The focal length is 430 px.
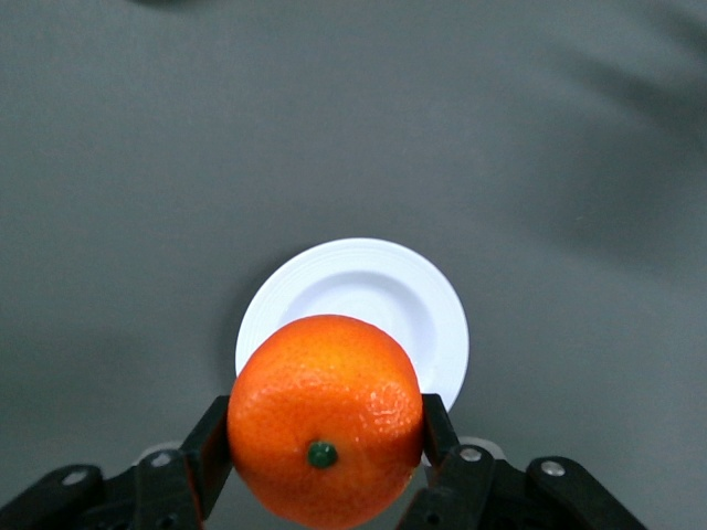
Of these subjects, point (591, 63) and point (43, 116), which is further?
point (591, 63)

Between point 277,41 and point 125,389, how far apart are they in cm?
34.5

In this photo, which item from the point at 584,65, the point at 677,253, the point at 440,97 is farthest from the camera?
the point at 677,253

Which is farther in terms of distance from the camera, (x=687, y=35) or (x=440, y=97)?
(x=687, y=35)

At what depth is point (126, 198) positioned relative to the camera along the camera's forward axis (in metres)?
0.372

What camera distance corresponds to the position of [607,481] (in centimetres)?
51.9

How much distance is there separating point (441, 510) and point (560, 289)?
44.3 cm

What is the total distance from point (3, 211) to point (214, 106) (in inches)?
7.68

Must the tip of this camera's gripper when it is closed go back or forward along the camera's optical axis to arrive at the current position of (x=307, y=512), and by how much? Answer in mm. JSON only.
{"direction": "back", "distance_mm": 38}

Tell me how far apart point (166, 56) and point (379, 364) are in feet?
1.181

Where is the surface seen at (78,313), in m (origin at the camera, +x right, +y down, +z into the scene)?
(-0.245, 0.038, 0.374)

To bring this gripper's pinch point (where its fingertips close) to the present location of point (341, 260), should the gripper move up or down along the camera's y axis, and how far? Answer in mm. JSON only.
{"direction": "up", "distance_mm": 71}

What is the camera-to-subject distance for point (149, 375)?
0.392 meters

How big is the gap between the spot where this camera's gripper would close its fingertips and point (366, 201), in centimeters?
28.4

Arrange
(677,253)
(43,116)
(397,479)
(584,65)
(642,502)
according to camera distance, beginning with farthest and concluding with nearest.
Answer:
(642,502)
(677,253)
(584,65)
(43,116)
(397,479)

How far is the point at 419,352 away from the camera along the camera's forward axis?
1.419 feet

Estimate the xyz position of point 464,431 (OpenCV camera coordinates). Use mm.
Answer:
(118, 178, 469)

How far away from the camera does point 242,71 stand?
0.380 m

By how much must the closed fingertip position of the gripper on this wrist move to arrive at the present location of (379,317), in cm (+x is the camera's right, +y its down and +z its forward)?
(3.3, -1.5, 26.1)

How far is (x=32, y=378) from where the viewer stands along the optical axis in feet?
1.220

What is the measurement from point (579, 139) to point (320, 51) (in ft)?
0.942

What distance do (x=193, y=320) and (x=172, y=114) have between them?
0.185m

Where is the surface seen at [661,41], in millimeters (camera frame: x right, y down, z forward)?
(333, -250, 465)

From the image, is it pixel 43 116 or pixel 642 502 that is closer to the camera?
pixel 43 116

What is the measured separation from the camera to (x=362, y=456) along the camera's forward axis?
122mm

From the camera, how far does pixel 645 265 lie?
1.623ft

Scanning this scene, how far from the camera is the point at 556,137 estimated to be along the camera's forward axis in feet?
1.482
